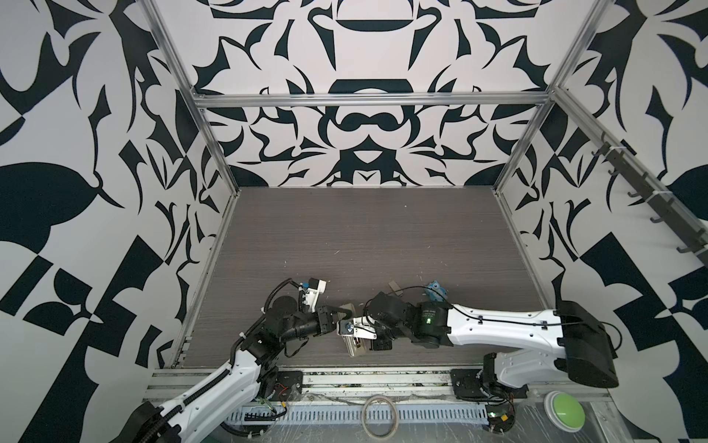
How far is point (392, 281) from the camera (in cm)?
94.9
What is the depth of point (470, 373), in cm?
77.1
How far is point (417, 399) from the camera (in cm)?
73.7
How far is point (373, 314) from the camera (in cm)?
56.8
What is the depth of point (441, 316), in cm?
54.3
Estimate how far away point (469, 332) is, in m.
0.50
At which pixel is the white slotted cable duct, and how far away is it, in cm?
(449, 413), 72.1 cm
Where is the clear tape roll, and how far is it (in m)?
(396, 418), 0.694 m
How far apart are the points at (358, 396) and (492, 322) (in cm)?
45.1
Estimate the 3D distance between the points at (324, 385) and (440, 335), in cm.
41.4
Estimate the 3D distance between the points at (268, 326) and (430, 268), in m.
0.59
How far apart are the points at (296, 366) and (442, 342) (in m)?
0.46
